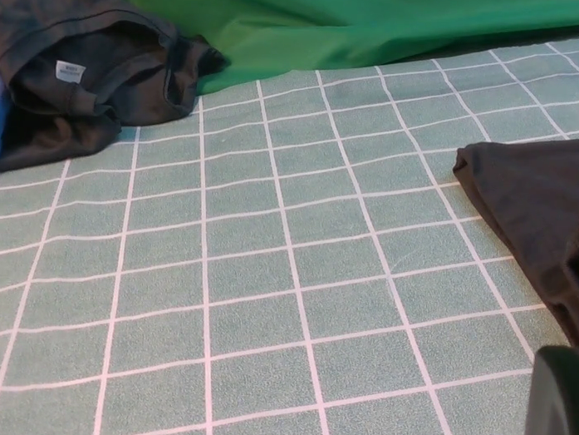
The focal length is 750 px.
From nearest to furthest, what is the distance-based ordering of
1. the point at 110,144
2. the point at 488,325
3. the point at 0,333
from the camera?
the point at 488,325
the point at 0,333
the point at 110,144

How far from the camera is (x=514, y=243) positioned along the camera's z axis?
387 millimetres

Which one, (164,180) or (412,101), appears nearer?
(164,180)

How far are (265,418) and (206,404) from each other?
2.8 cm

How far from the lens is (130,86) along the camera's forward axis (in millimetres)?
578

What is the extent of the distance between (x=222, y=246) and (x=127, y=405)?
0.117 meters

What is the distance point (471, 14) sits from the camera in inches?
24.07

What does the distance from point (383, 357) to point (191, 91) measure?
319 mm

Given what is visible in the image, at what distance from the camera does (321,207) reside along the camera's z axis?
0.446m

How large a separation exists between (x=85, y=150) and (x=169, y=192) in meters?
0.090

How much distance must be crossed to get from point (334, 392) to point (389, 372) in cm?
2.7

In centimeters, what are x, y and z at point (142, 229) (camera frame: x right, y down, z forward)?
(-8.7, 0.7, 44.7)

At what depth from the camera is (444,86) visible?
561 millimetres

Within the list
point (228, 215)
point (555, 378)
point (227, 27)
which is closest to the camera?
point (555, 378)

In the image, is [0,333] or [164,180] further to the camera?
[164,180]

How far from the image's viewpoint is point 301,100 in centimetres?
56.8

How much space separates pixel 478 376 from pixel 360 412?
54 millimetres

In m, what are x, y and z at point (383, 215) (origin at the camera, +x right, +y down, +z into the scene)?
(0.054, -0.001, 0.433)

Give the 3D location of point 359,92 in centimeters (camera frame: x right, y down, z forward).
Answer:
(5.3, -9.5, 56.8)

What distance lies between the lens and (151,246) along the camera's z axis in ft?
1.415

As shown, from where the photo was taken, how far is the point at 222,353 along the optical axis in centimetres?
35.3

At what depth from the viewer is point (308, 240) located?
1.375 ft
